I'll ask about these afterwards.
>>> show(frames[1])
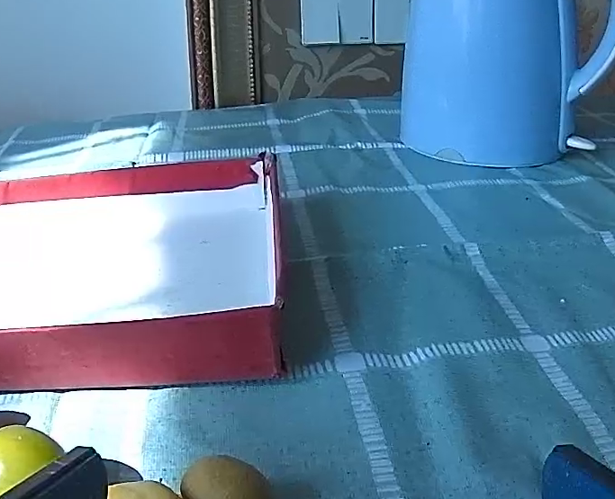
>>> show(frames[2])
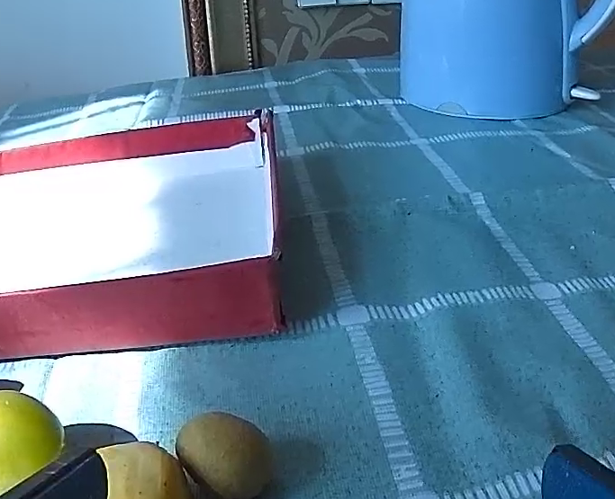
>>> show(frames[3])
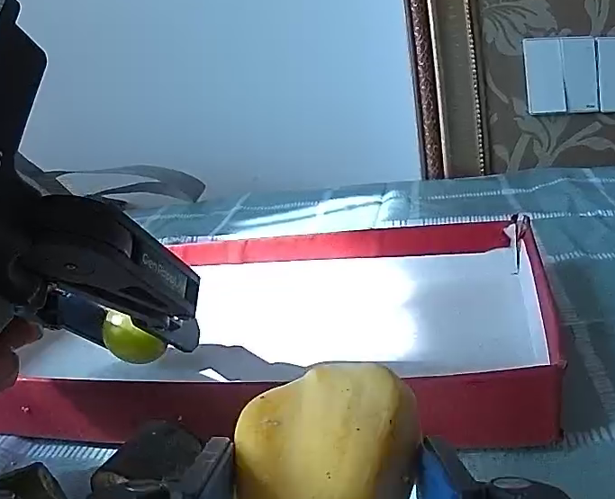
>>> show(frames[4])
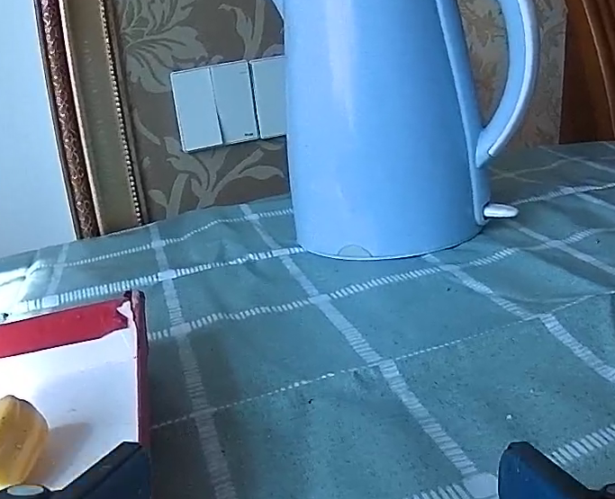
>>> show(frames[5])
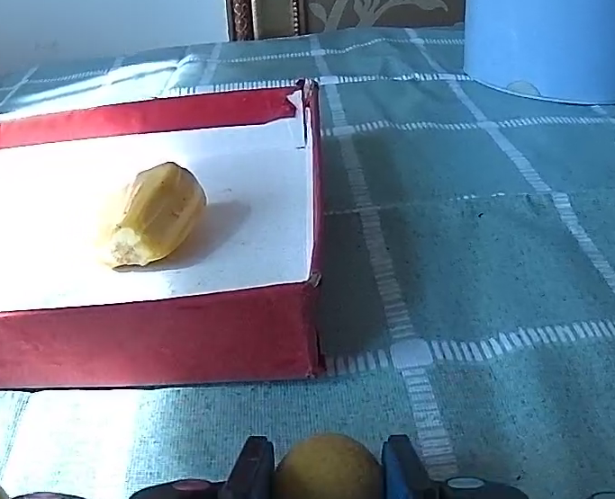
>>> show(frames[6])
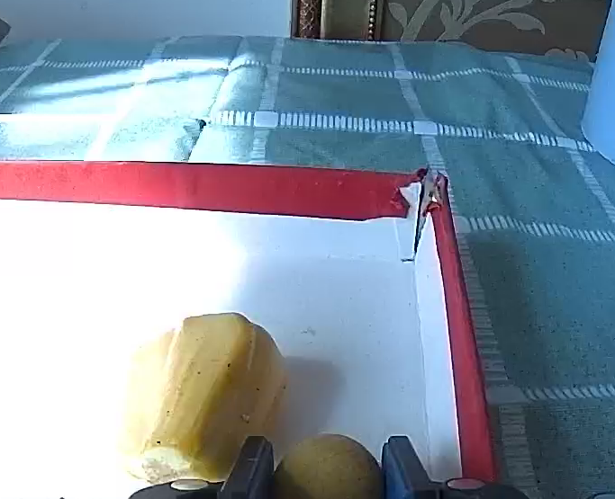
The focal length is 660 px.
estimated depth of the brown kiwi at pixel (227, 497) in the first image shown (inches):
8
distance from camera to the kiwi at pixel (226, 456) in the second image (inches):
7
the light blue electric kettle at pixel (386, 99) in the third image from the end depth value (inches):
18
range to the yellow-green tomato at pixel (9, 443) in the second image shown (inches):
7
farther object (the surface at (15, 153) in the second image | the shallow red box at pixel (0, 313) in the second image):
surface at (15, 153) in the second image
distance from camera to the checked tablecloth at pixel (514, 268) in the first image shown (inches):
15
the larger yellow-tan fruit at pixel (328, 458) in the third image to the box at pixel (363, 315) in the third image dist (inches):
10
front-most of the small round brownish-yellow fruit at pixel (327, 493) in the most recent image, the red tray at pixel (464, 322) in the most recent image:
small round brownish-yellow fruit
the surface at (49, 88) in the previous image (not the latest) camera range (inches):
21
